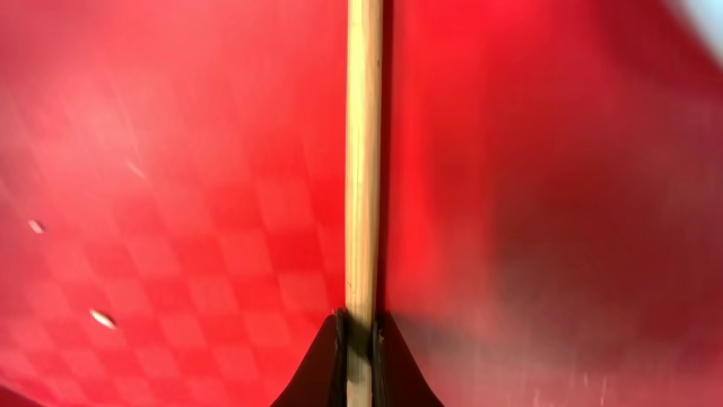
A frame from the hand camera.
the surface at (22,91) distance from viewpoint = 80 millimeters
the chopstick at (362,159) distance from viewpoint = 79 millimeters
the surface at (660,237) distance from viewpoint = 85 millimeters
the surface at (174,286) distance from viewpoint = 100 millimeters
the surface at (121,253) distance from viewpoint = 97 millimeters
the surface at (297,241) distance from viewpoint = 91 millimeters
